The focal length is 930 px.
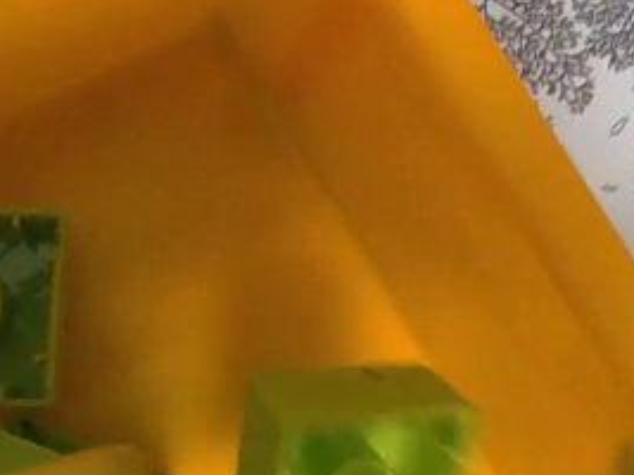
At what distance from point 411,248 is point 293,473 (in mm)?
42

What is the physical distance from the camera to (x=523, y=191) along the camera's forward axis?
0.377 feet

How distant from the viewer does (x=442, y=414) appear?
0.483 feet

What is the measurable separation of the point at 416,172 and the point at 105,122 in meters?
0.070

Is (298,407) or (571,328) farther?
(298,407)

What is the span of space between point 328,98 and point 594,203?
2.13 inches

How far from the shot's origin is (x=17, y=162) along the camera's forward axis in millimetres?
176

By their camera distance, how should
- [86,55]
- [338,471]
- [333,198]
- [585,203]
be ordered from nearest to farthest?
[585,203] → [338,471] → [86,55] → [333,198]

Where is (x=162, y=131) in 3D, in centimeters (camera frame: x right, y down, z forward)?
(-3.0, -2.1, 18.2)

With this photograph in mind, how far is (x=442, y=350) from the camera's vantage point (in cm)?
17.8

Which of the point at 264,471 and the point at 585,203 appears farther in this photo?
the point at 264,471

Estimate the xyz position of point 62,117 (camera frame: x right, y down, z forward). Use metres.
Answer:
(-0.048, -0.023, 0.178)

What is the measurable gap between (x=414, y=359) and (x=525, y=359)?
0.158 ft

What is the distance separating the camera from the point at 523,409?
0.157 m

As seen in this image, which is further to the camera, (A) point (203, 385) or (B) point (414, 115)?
(A) point (203, 385)

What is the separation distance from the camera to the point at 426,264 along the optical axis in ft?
0.519

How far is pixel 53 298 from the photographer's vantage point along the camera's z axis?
0.502 feet

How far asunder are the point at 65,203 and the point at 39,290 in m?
0.026

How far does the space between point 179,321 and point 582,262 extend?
0.088 m

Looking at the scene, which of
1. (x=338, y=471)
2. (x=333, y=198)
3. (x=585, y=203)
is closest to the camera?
(x=585, y=203)

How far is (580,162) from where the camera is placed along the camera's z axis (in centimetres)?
20.1

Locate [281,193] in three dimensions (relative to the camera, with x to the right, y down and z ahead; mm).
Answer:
(-7, -9, 185)

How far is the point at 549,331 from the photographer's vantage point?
127 millimetres
